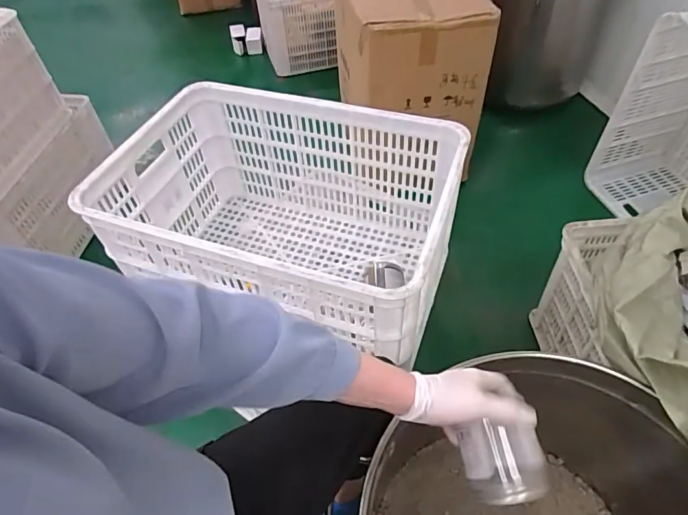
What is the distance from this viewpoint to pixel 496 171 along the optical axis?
5.960 ft

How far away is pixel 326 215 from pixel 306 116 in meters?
0.268

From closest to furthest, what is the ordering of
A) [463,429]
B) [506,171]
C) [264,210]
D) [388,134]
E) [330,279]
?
[463,429]
[330,279]
[388,134]
[264,210]
[506,171]

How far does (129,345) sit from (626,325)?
62.9 centimetres

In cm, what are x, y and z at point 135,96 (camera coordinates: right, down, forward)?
(-92.6, -71.6, 204.9)

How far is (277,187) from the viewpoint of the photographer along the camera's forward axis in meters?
1.130

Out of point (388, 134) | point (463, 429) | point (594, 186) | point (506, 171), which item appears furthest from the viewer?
point (506, 171)

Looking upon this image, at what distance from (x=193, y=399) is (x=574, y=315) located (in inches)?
35.18

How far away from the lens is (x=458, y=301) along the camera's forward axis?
1.620 meters

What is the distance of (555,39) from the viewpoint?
5.167 ft

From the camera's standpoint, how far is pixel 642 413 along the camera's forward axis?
2.272ft

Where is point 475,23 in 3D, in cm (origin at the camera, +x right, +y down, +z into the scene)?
(33.7, -60.2, 118.5)

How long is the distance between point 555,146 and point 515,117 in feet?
0.622

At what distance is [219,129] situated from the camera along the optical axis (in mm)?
1043

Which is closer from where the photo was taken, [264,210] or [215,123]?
[215,123]

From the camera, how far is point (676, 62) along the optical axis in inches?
48.72

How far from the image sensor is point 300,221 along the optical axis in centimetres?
114.6

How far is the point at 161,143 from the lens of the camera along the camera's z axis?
93.1 centimetres

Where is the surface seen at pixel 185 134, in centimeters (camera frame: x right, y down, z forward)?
(-33.7, -26.1, 98.1)

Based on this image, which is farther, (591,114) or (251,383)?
(591,114)

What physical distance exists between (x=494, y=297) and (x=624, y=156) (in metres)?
0.619

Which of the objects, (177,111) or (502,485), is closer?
(502,485)

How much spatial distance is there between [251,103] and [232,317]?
2.192ft
